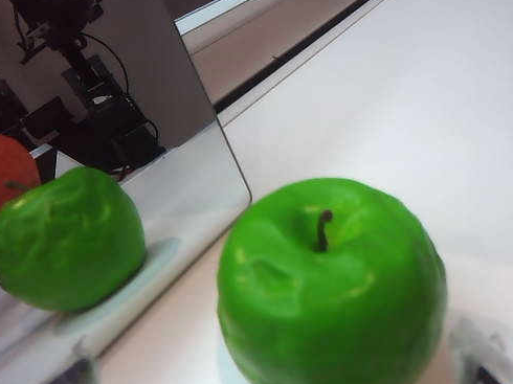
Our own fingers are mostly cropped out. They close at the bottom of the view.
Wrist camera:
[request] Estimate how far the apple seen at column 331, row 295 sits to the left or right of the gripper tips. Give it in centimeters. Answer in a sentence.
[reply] The arm's lateral step to align the jaws with the apple seen at column 331, row 295 is 1.2 cm right.
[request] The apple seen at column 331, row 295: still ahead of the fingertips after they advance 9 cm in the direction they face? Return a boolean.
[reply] False
